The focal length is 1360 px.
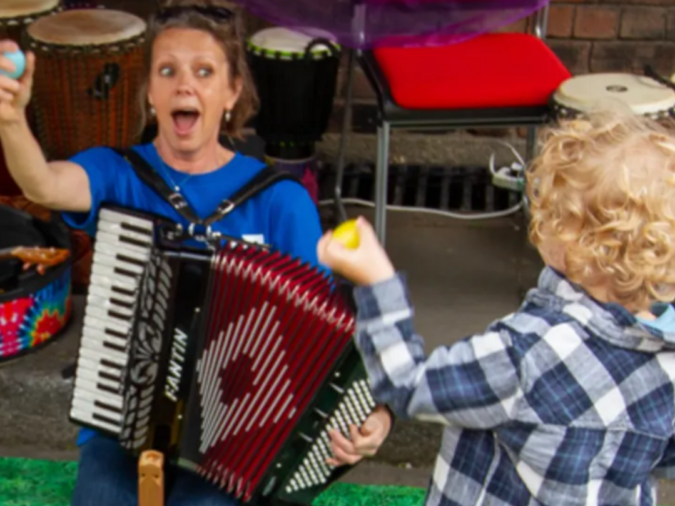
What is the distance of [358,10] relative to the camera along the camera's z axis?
341cm

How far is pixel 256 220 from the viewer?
2.40m

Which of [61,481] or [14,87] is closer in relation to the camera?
[14,87]

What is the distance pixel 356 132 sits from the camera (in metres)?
4.30

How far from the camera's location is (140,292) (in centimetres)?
211

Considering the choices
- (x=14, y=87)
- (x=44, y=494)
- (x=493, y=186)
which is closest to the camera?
(x=14, y=87)

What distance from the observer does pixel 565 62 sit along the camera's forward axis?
13.8 ft

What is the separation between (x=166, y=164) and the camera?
2.43 m

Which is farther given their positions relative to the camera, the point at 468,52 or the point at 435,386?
the point at 468,52

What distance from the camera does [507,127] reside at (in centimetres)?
422

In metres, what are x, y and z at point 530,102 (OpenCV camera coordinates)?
(0.47, -0.37, 3.33)

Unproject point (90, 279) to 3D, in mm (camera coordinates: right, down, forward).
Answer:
(-387, 42, 2133)

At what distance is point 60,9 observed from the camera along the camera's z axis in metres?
3.69

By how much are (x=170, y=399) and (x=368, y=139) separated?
2225mm

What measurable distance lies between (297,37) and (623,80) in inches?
34.0

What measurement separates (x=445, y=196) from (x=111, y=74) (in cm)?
116

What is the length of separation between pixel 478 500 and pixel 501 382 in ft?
0.73

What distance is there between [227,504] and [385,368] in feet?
2.17

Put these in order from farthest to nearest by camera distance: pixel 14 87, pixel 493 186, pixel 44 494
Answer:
pixel 493 186, pixel 44 494, pixel 14 87

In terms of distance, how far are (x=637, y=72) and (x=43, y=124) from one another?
181cm

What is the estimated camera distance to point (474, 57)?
3467 mm

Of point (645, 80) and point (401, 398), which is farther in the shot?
point (645, 80)

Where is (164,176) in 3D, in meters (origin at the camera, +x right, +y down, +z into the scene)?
(-0.30, -0.13, 2.39)
